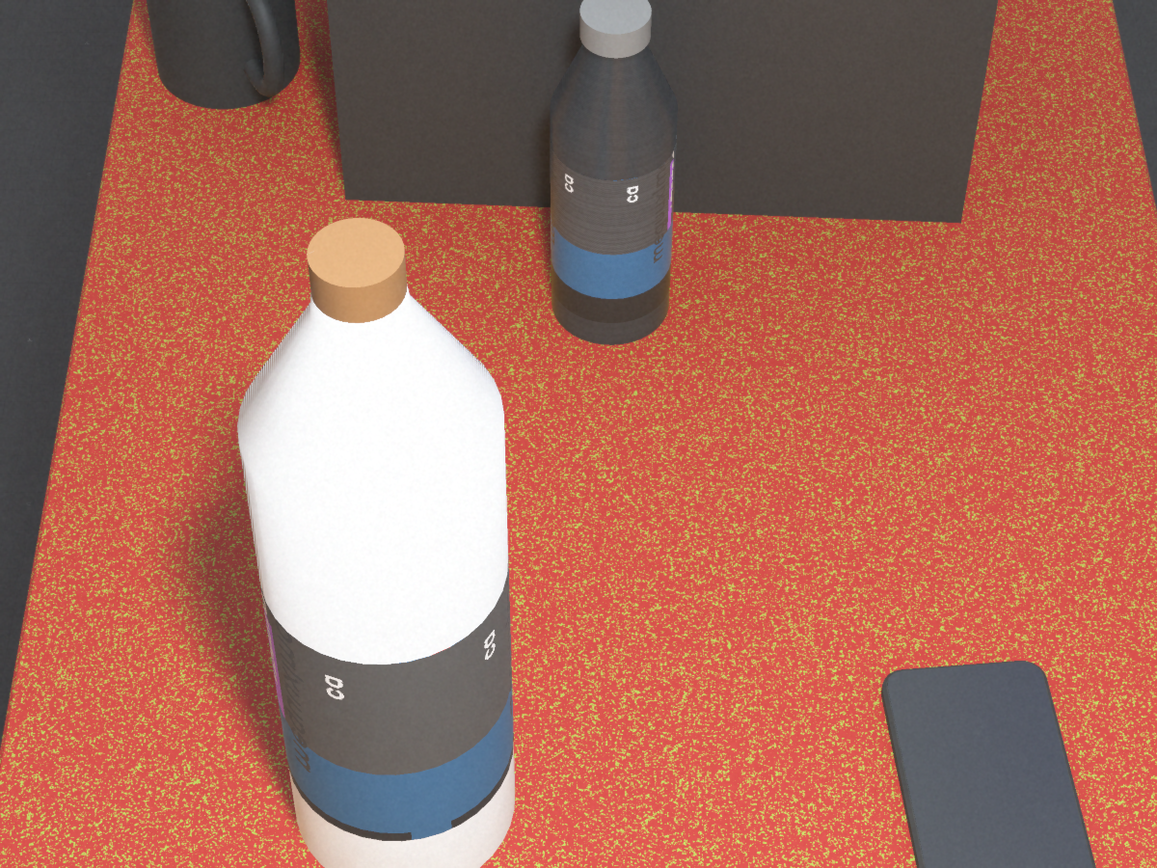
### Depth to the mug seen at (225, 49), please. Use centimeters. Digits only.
124.4

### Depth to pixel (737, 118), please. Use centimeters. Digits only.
117.8

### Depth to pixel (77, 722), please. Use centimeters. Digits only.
103.3

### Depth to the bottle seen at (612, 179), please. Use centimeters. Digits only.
108.9

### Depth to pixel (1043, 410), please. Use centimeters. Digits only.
114.5

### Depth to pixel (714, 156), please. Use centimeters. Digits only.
119.7

